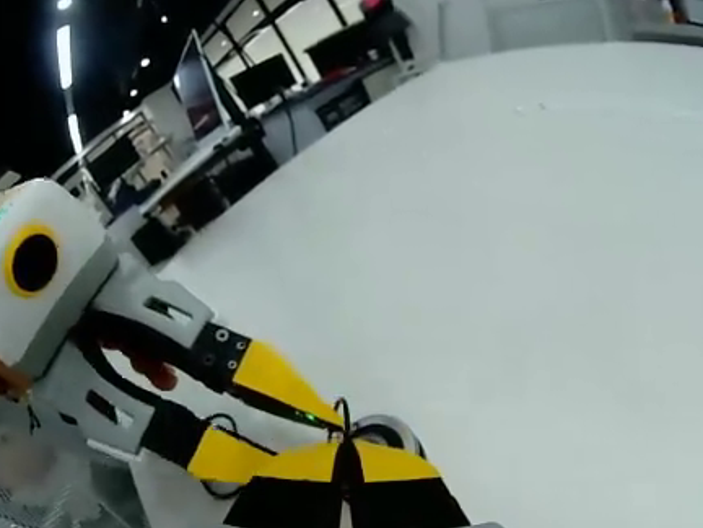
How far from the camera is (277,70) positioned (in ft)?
7.965

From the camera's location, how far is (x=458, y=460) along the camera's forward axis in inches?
4.98

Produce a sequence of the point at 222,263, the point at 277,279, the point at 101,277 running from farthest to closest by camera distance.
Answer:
the point at 222,263
the point at 277,279
the point at 101,277

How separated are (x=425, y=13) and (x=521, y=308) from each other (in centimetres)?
229.7

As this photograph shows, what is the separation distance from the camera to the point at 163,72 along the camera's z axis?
386.8cm

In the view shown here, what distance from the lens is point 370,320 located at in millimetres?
222

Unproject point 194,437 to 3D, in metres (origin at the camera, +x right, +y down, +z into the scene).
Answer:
(-0.058, 0.064, 0.106)

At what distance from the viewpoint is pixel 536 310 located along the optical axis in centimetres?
16.7

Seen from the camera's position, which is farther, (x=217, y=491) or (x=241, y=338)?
(x=217, y=491)

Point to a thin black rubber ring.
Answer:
[340,419]

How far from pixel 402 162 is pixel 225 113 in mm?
413

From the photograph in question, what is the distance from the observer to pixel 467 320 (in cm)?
18.5

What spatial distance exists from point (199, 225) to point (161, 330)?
3523mm

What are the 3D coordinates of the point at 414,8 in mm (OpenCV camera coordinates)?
(414, -1673, 1779)

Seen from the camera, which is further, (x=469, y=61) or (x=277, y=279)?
(x=469, y=61)

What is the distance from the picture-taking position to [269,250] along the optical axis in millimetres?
380

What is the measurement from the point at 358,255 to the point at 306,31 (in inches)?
152.10

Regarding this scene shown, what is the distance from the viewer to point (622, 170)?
0.214m
